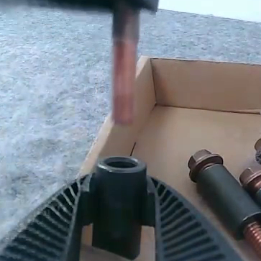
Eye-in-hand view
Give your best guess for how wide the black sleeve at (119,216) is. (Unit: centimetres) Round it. 2
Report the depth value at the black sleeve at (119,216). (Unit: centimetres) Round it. 12
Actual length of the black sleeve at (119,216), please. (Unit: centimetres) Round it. 4
